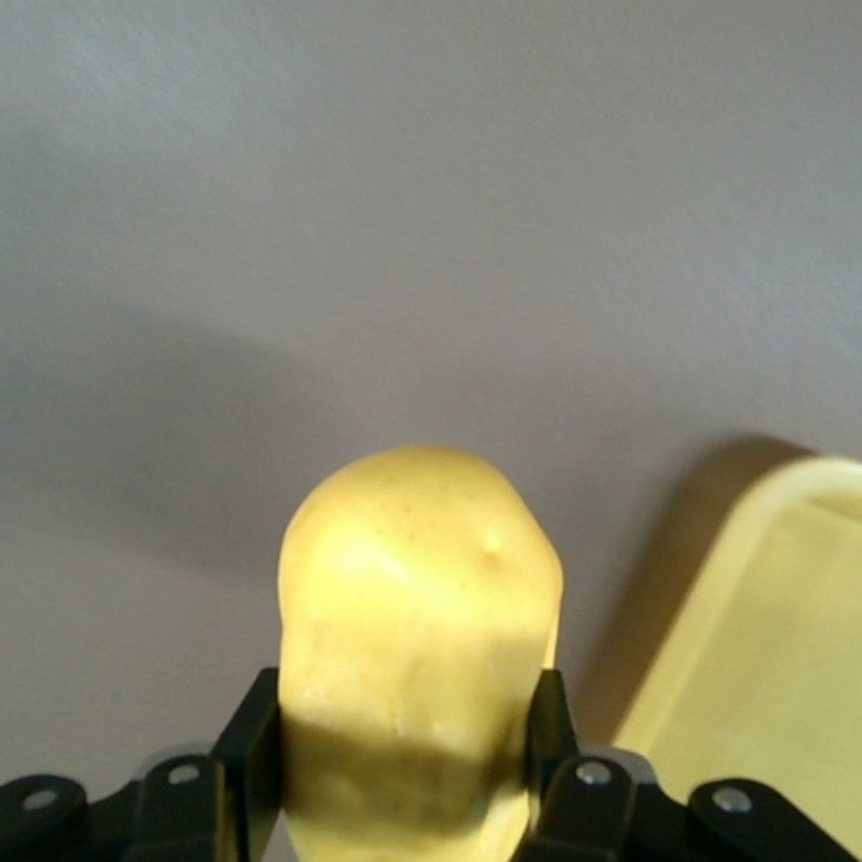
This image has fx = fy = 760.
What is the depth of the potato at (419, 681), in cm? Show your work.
True span ≈ 4.9 cm
Edges: (280, 681), (536, 681)
Span in the image = 536 - 280 = 256 px
Depth = focal length · true span / span in the image = 760 · 4.9 / 256 = 14.5 cm
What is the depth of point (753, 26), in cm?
25.7
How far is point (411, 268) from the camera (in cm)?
28.1
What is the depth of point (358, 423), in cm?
29.7
